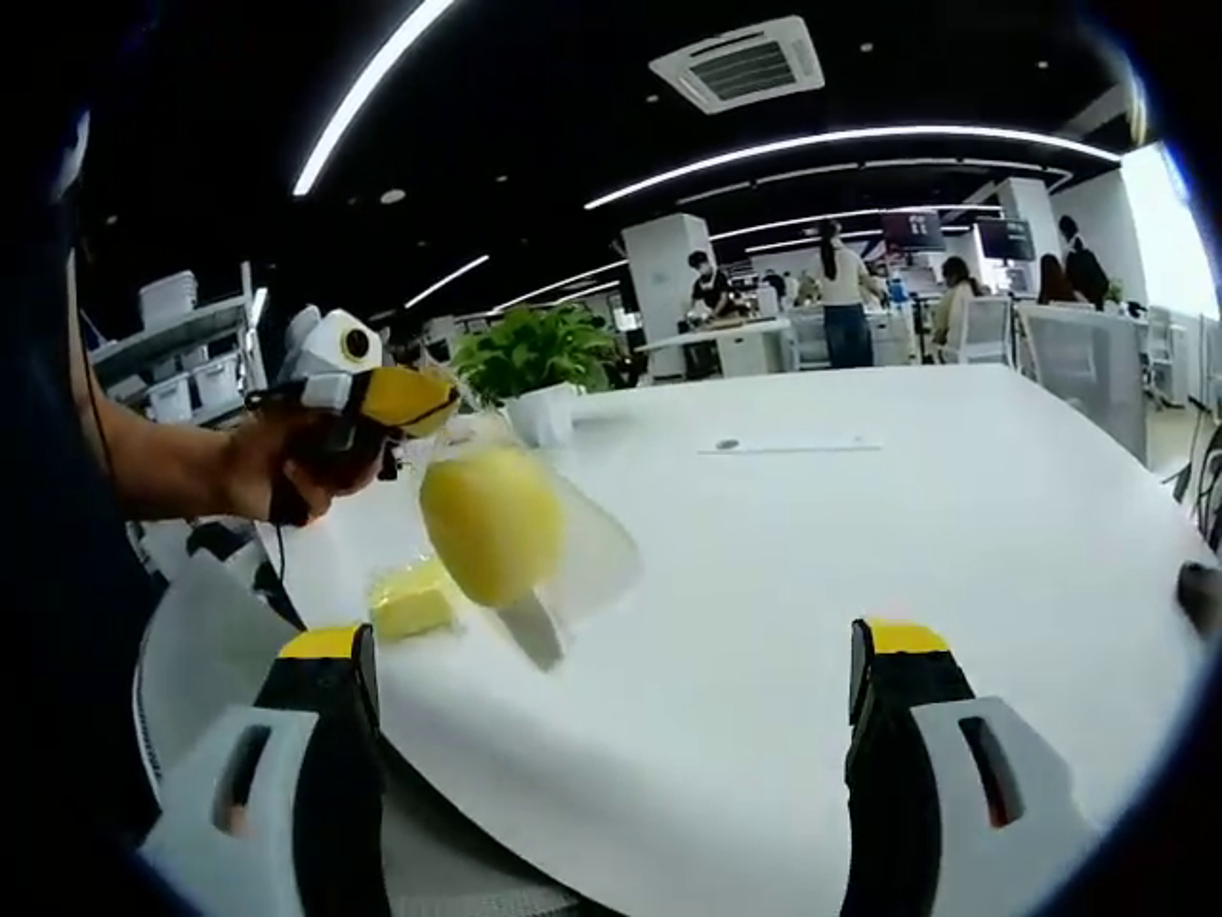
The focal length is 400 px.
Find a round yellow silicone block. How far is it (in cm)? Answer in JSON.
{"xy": [489, 501], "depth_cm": 15.9}
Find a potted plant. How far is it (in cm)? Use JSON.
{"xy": [527, 362], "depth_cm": 83.9}
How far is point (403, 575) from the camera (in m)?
0.374
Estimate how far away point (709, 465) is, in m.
0.593
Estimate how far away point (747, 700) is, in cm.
20.4
